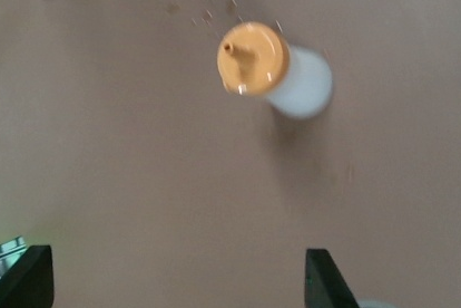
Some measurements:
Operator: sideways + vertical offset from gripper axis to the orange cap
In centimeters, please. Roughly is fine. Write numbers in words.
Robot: Four centimetres to the right; eight centimetres up.
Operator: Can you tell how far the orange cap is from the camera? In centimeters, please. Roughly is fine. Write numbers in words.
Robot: Thirty-two centimetres.
